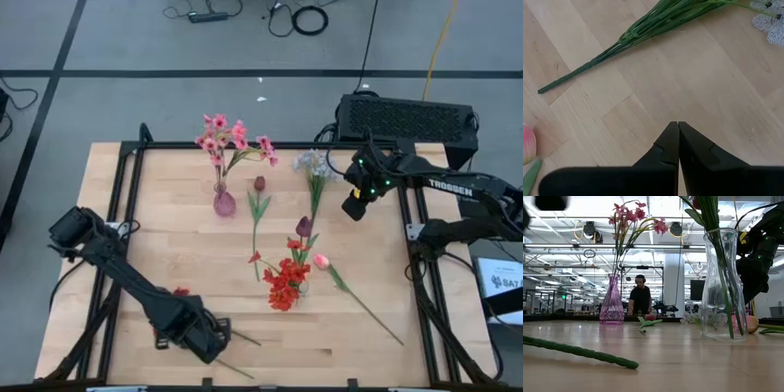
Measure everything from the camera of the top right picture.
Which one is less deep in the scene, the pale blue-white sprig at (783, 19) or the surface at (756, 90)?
The pale blue-white sprig at (783, 19) sits closer.
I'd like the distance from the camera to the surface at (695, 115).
About 16.3 cm.
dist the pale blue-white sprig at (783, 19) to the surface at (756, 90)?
Straight line: 5.8 cm.
